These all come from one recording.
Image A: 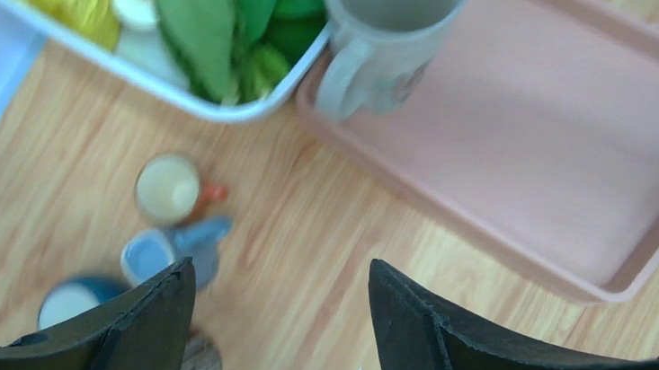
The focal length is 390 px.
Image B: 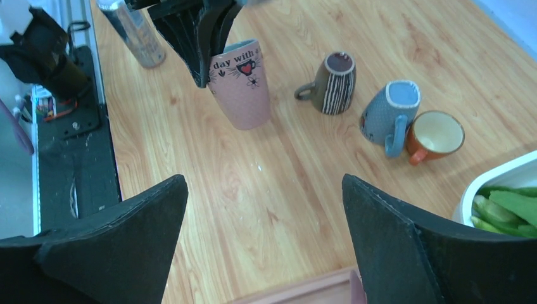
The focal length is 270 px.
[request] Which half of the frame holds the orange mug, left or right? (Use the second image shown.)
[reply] right
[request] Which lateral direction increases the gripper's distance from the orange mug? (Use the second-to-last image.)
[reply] right
